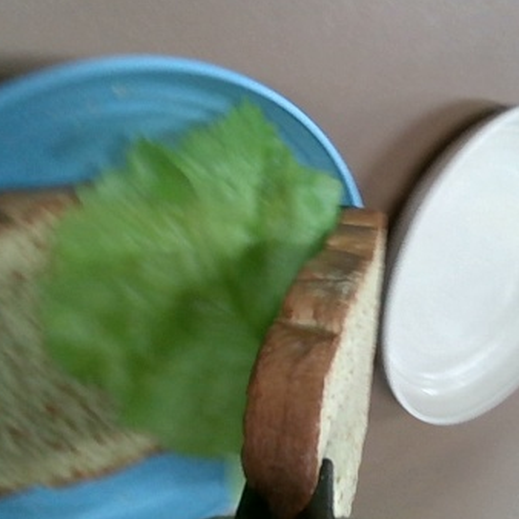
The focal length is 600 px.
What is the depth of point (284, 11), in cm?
22.9
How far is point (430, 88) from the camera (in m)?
0.292
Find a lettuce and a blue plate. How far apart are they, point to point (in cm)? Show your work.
Lettuce: pixel (177, 257), depth ≈ 18.0 cm
Blue plate: pixel (51, 126), depth ≈ 18.1 cm
Gap across the image ≈ 5.6 cm
Depth gap = 18.1 - 18.0 = 0.1 cm
Straight-line distance = sqrt(gap across the image^2 + depth gap^2) = sqrt(5.6^2 + 0.1^2) = 5.6 cm
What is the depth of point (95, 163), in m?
0.196
